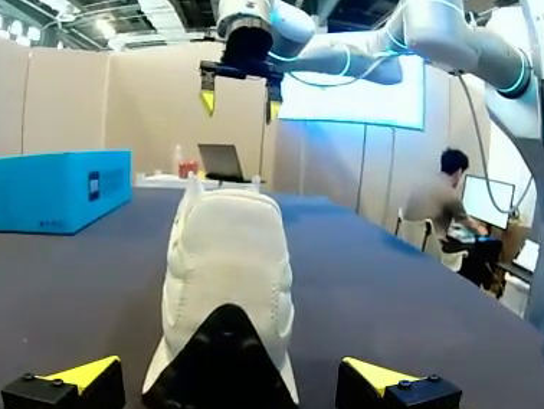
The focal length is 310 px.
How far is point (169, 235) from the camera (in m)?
0.500
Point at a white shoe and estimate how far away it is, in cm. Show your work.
Pixel: (228, 275)
Edge pixels: (222, 370), (236, 191)
Apparent span = √((236 − 222)² + (370 − 191)²) = 180 px
Physical span ≈ 7.9 cm
Distance from the camera = focal length × physical span ÷ apparent span = 310 × 7.9 ÷ 180 = 13.6 cm
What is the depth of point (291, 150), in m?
2.249
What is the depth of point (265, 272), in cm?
13.2
